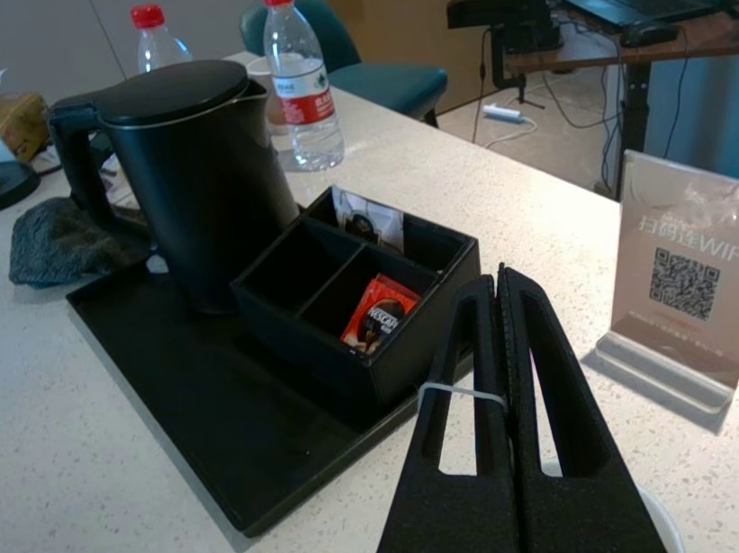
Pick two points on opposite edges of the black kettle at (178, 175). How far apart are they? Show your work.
Physical size ≈ 21.3 cm
Edges: (146, 74), (222, 313)
Size in the image = √((222 - 146)² + (313 - 74)²) = 251 px
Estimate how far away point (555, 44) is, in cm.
114.7
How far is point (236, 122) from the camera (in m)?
0.462
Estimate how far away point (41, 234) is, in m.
0.600
